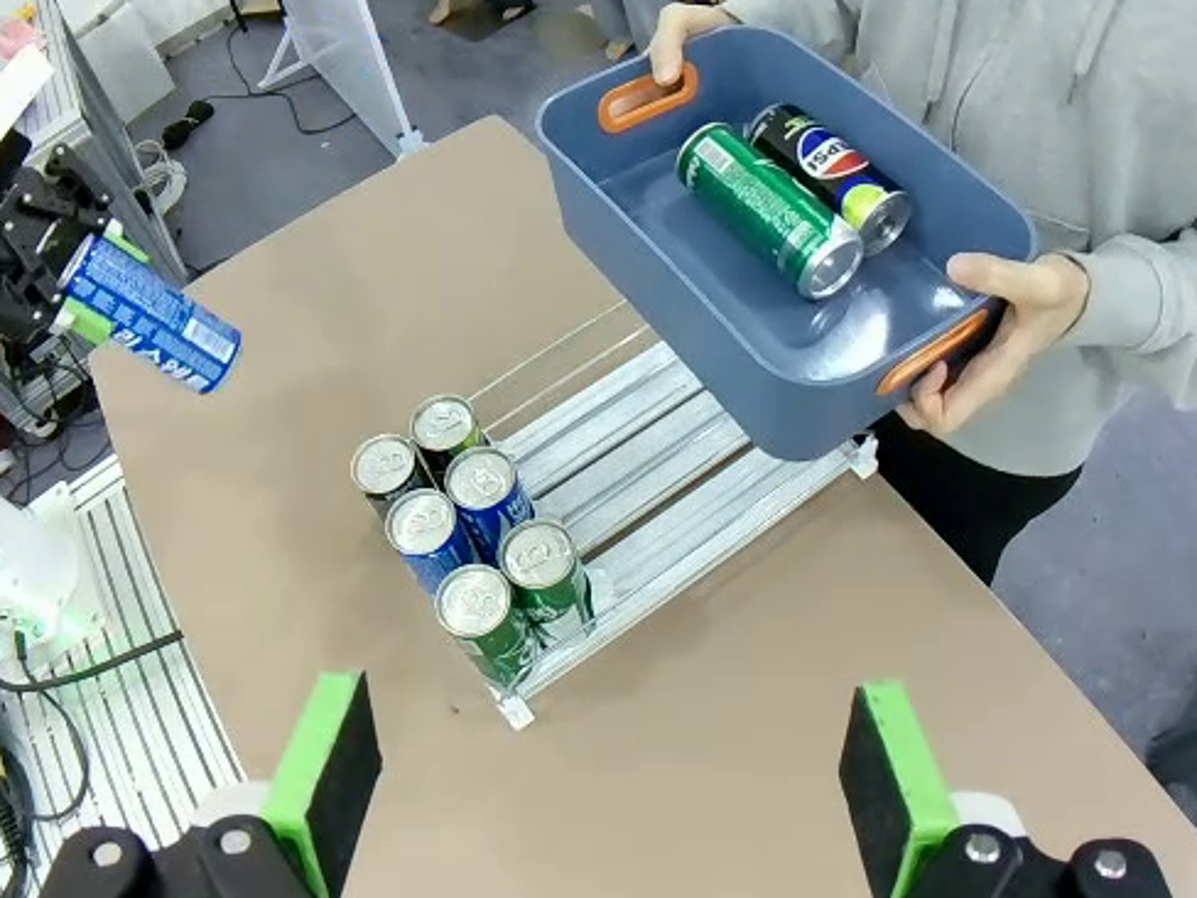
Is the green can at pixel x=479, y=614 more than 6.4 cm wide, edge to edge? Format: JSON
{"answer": false}

